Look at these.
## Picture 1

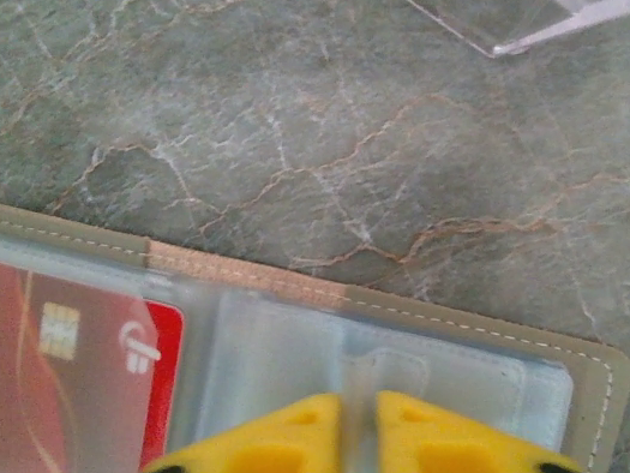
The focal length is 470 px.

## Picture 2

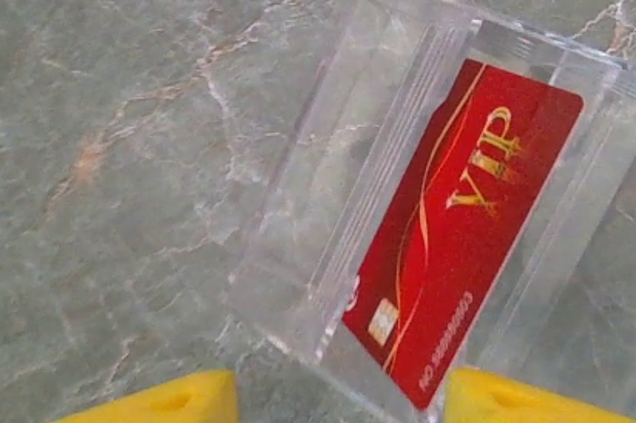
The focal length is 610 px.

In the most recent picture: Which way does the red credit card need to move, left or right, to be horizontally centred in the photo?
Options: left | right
left
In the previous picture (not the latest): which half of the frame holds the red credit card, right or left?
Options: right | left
left
